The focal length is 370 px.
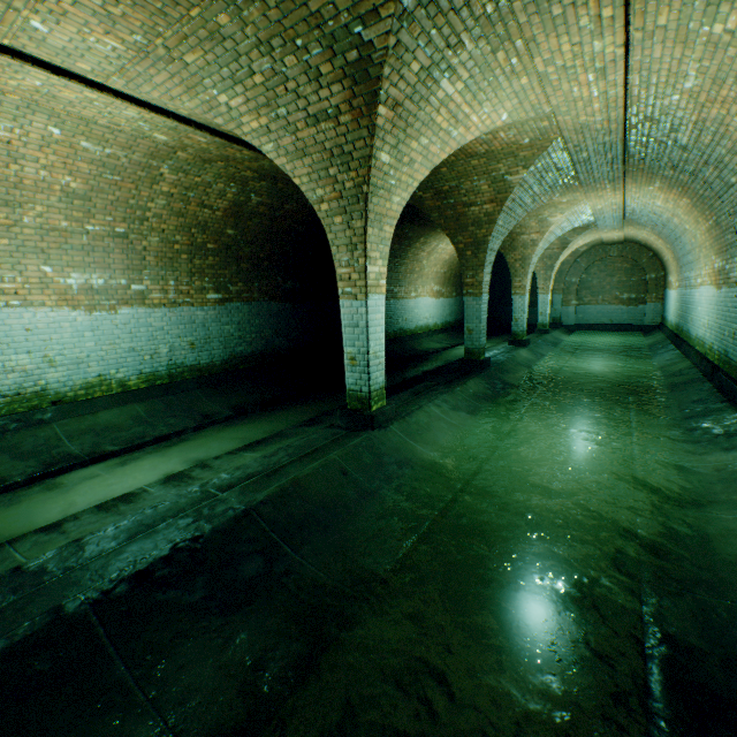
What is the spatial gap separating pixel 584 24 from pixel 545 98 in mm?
1540

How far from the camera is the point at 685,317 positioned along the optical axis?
38.5 ft

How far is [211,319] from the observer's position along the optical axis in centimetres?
855

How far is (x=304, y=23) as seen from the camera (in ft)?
10.6

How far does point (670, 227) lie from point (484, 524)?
12.5 metres

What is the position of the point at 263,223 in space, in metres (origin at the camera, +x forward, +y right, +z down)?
(8.79, -2.51, -3.45)

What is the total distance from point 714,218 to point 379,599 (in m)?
9.55

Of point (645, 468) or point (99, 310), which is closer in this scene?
point (645, 468)

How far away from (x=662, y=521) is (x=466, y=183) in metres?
6.77

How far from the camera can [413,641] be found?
8.15 feet

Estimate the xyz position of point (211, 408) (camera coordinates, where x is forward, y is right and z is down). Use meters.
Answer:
(7.73, -3.30, 0.83)

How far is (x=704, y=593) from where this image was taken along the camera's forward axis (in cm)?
262

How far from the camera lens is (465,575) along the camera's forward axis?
10.1 ft

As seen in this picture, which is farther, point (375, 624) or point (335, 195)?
point (335, 195)

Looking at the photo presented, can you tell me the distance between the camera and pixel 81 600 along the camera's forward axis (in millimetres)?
2318

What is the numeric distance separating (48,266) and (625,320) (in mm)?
23632

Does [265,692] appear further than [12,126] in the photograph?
No

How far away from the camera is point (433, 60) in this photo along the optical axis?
364cm

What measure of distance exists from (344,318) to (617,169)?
6794 millimetres

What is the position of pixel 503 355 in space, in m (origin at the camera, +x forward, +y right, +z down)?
(11.45, 4.21, -0.41)

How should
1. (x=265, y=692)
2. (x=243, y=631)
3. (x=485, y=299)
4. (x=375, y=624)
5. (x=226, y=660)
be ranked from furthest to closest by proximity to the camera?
(x=485, y=299)
(x=375, y=624)
(x=243, y=631)
(x=226, y=660)
(x=265, y=692)

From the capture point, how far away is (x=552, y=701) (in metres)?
2.09

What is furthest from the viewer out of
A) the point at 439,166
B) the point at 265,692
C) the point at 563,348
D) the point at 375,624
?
the point at 563,348
